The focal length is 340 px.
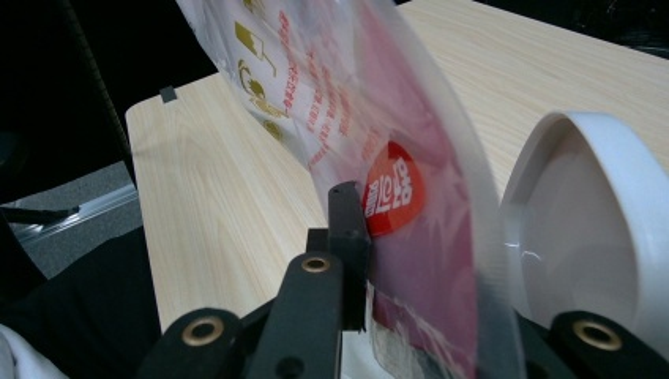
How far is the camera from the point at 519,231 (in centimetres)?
13.8

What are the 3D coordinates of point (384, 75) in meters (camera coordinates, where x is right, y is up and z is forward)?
(0.012, 0.028, 0.084)

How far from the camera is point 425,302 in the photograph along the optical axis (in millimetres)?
73

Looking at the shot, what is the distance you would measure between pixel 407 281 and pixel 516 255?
8.2 centimetres

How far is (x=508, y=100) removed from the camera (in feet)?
1.274

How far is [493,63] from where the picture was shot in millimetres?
443

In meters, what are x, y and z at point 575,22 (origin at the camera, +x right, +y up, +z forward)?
(0.967, 0.666, 1.365)

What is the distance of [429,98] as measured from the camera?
0.072 meters

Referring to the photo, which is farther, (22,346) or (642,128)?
(642,128)

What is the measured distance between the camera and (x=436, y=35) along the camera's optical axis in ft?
1.709

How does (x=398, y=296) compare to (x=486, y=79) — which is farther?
(x=486, y=79)

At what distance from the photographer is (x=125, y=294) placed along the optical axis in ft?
1.203

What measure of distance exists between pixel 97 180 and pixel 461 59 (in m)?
1.418

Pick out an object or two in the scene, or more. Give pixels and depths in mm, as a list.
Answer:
- round red sticker (392, 198): 87 mm

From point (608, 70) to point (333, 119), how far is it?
1.416ft

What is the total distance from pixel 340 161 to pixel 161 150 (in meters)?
0.352

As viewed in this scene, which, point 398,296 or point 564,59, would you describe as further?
point 564,59

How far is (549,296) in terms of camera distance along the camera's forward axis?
0.356 feet
